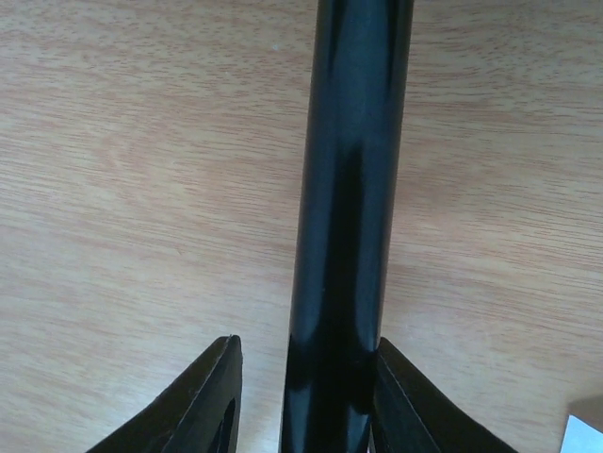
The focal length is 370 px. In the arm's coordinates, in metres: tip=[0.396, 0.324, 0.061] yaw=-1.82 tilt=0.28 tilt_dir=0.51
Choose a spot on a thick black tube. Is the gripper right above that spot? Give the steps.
Thick black tube: pixel (363, 35)
Spot straight below the gripper: (301, 355)
Offset right in the picture ~ 0.012 m
Offset up in the picture ~ 0.074 m
Picture right, in the arm's axes = (cos(yaw), sin(yaw)) = (cos(-1.82), sin(-1.82)) = (-0.247, -0.969)
Picture up, in the arm's axes = (-sin(yaw), cos(yaw)) = (0.969, -0.247)
Move = offset right * picture right + offset up * picture up = 0.012 * (-0.247, -0.969) + 0.074 * (0.969, -0.247) = (0.069, -0.030) m
New position = tip + move = (0.396, 0.324) + (0.069, -0.030) = (0.465, 0.294) m
Length of the move = sqrt(0.069**2 + (-0.030)**2) = 0.075 m
Lined up (within 0.02 m)? 0.075 >= 0.02, so no
